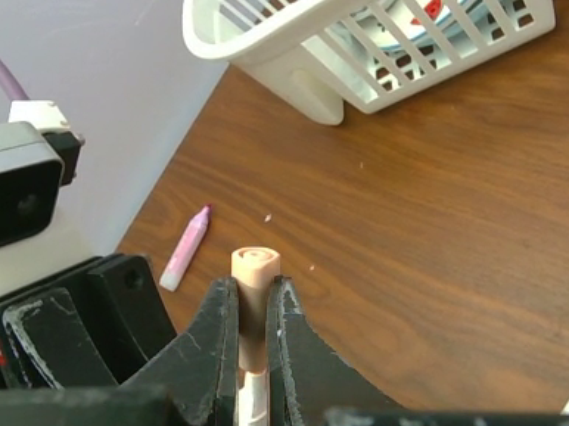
From the camera, how far is point [15, 245]? Tell me briefly.
215 mm from the camera.

Can you tell how far point [136, 214] is from the camera? Tell me briefly.
Approximately 749 mm.

distance from camera to point [498, 123]? Answer in a sentence.
I'd say 460 mm.

Where along the depth axis is point [269, 218], counting from the camera? Answer in a sentence.
That's 577 mm.

